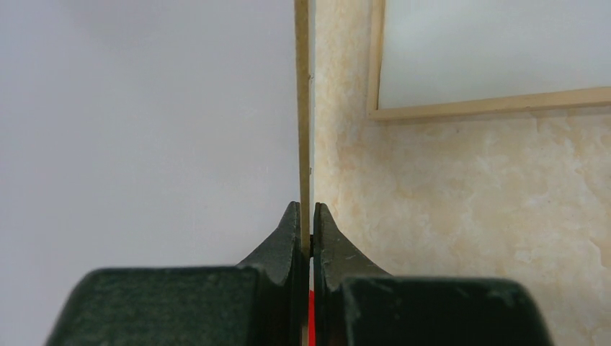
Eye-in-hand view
**Question:** Is the point at (430,223) or the point at (284,87) the nearer one?
**Answer:** The point at (430,223).

**Question:** Relative to the camera, is the point at (549,180) nearer than the point at (525,299)? Return a boolean.
**Answer:** False

**Question:** For this image, determine the depth of the point at (403,227). [centimeters]
**Answer:** 48.6 centimeters.

**Question:** Taking 100 centimeters as the threshold, is the point at (367,121) beyond it from the camera? Return a boolean.
**Answer:** False

**Question:** Is the gap between the camera and the point at (174,70) smaller than 90 centimeters? Return a boolean.
**Answer:** True

**Question:** How far from the point at (549,180) is the point at (174,70)? [centimeters]
**Answer:** 55.3 centimeters.

